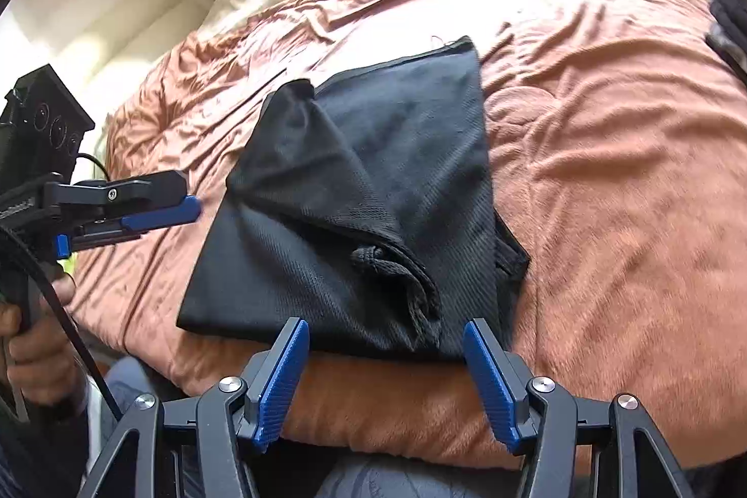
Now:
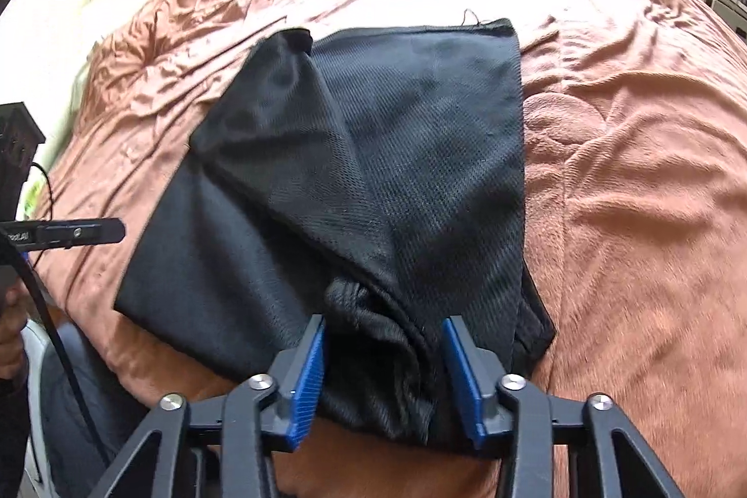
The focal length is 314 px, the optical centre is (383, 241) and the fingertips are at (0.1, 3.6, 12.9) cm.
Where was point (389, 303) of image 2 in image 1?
[398, 253]
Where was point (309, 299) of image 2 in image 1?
[342, 269]
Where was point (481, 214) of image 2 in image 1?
[459, 187]
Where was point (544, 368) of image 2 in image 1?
[530, 290]
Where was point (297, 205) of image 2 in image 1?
[324, 208]
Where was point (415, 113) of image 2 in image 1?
[403, 129]
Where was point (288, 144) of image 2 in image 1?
[309, 169]
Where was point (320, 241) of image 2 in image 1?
[345, 226]
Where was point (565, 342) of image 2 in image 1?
[542, 267]
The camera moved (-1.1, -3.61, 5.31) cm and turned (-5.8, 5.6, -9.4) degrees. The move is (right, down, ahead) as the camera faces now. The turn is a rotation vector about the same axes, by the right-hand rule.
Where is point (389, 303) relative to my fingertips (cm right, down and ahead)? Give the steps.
In image 1: (398, 253)
Lens distortion: small
Corrected for the turn = (398, 253) rotated by (5.8, -5.6, 9.4) degrees = (368, 221)
Disparity in y = 221 - 303 = -82 px
Pixels from centre = 221 - 241 = -20 px
Depth = (focal length * move down - pixels from centre * move ahead) / disparity = (314 * (-3.61) - (-20) * 5.31) / (-82) = (-1133.54 - (-106.2)) / (-82) = -1027.34 / (-82) = 12.5 cm
Right of the camera = (x - centre x) * depth / focal length = (389 - 383) * 12.5 / 314 = 0.2 cm
Down from the camera = (y - centre y) * depth / focal length = (303 - 241) * 12.5 / 314 = 2.5 cm
From the fingertips = (right, down, depth) - fingertips = (0.2, 2.5, 12.5) - (0.1, 3.6, 12.9) = (0.1, -1.1, -0.4) cm
Between the fingers? maybe
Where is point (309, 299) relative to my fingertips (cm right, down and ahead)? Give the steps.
In image 1: (342, 269)
Lens distortion: small
Corrected for the turn = (342, 269) rotated by (5.8, -5.6, 9.4) degrees = (309, 228)
Disparity in y = 228 - 299 = -71 px
Pixels from centre = 228 - 241 = -13 px
Depth = (focal length * move down - pixels from centre * move ahead) / disparity = (314 * (-3.61) - (-13) * 5.31) / (-71) = (-1133.54 - (-69.03)) / (-71) = -1064.51 / (-71) = 15.0 cm
Right of the camera = (x - centre x) * depth / focal length = (309 - 383) * 15.0 / 314 = -3.5 cm
Down from the camera = (y - centre y) * depth / focal length = (299 - 241) * 15.0 / 314 = 2.8 cm
From the fingertips = (right, down, depth) - fingertips = (-3.5, 2.8, 15.0) - (0.1, 3.6, 12.9) = (-3.6, -0.8, 2.1) cm
Between the fingers? no
